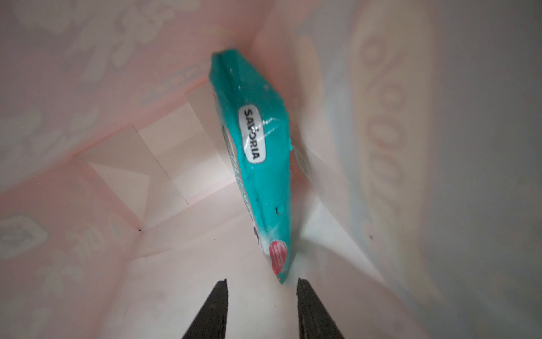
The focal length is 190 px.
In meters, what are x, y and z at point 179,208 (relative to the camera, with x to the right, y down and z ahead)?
(-0.110, 0.036, 0.249)

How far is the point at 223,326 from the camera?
0.084 metres

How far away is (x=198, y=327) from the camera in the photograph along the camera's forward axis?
6.5 centimetres

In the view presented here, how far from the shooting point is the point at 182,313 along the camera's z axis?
0.545ft

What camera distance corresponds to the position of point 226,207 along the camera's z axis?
0.748ft

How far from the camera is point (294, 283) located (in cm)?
15.6

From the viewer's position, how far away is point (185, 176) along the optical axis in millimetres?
241

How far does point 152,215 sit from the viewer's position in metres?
0.245

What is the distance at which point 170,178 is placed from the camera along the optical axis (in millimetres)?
238

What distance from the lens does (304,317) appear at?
0.248ft
